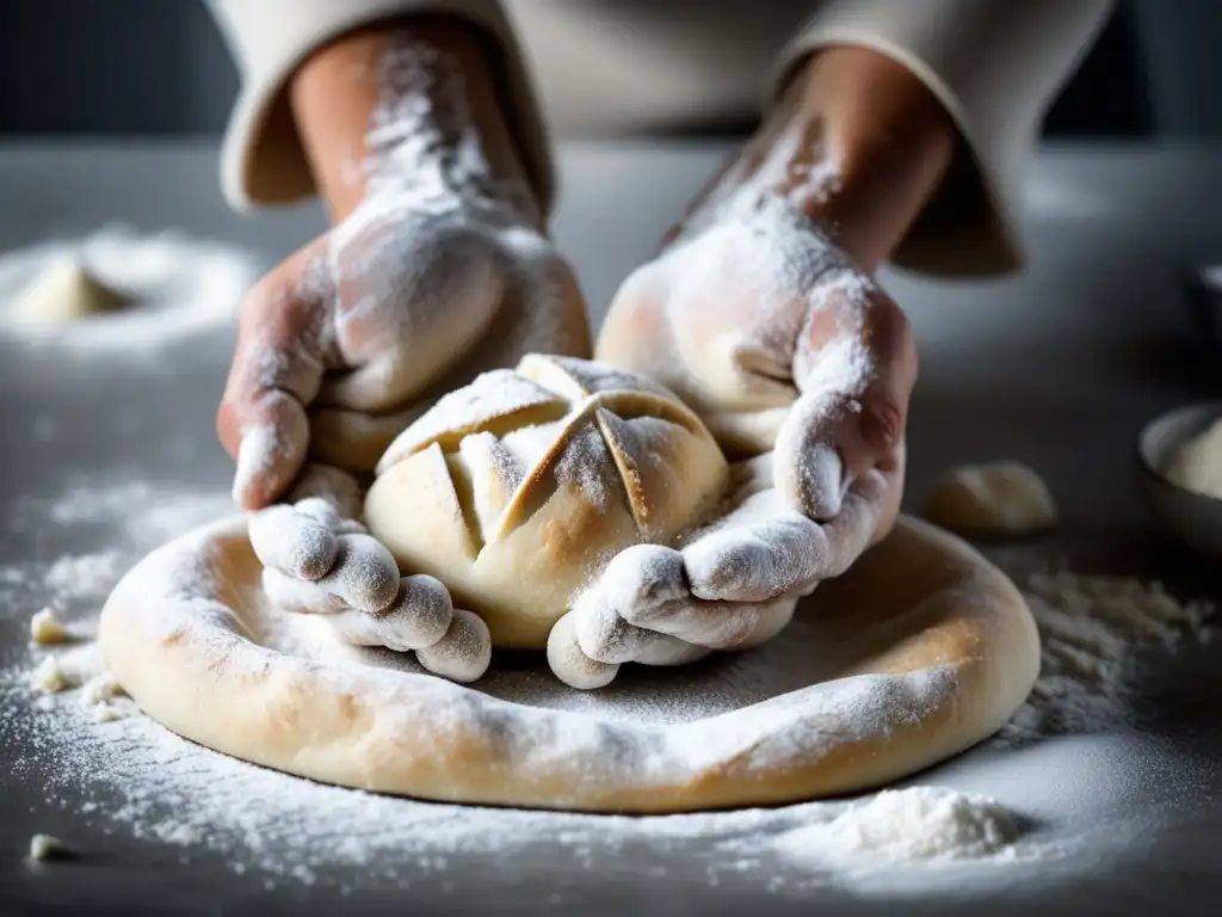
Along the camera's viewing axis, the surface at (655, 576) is 651 millimetres out.
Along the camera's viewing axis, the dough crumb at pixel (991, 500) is 867 millimetres out.
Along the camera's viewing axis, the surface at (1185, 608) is 796 millimetres out.
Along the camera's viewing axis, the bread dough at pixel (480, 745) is 640 millimetres out.
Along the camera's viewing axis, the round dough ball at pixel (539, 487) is 687 millimetres out.
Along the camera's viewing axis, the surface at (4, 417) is 967 millimetres out.
